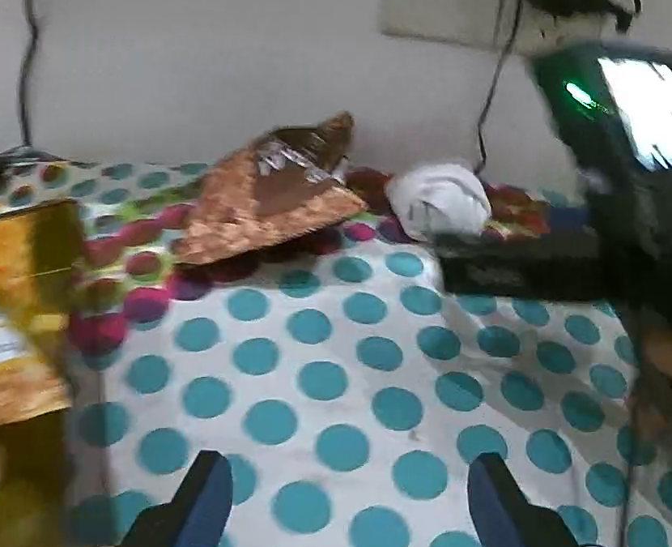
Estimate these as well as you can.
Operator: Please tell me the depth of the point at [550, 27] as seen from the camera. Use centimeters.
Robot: 32.2 centimeters
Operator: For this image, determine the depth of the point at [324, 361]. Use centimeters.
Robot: 24.8 centimeters
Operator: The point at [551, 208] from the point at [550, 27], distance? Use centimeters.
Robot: 15.2 centimeters
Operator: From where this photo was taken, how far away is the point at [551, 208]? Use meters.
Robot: 0.388 meters
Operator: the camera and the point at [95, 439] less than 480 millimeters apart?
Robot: Yes
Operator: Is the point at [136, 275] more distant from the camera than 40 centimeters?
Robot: No
